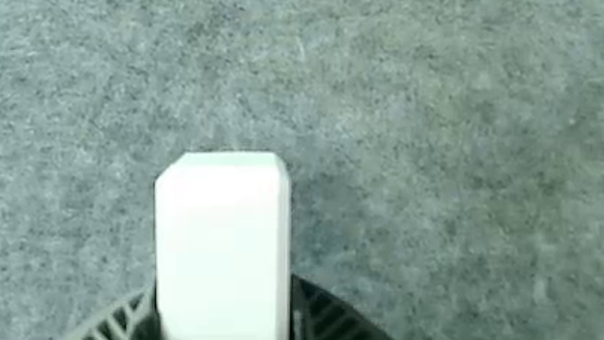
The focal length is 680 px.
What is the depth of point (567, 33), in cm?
19.4
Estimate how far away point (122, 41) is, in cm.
19.2
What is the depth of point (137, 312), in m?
0.115
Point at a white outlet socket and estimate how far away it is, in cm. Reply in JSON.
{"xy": [223, 273], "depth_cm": 11.3}
